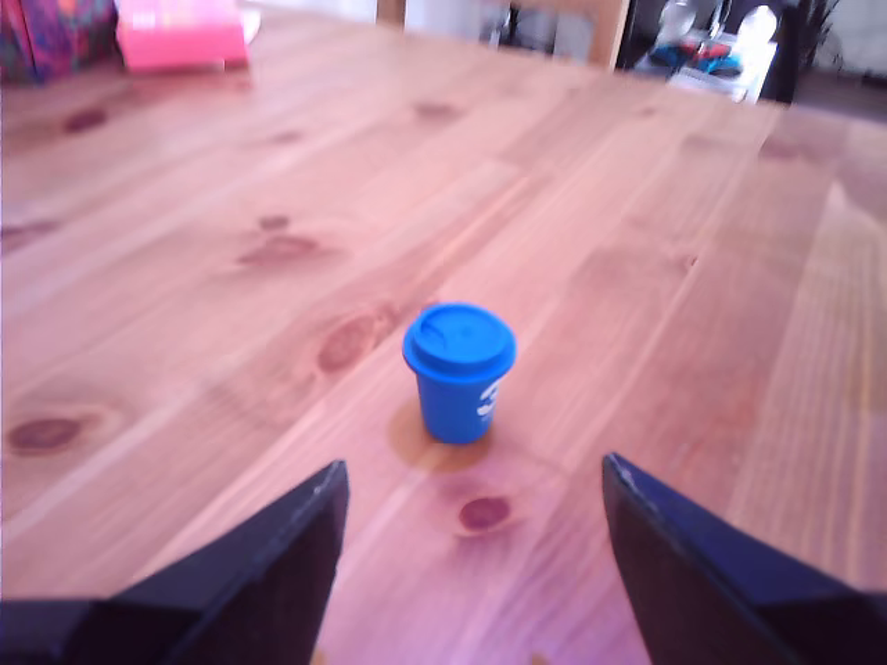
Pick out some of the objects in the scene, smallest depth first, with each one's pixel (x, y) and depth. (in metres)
blue toy cup: [459, 355], 0.189 m
colorful fabric bag: [39, 39], 0.446 m
pink box: [151, 33], 0.469 m

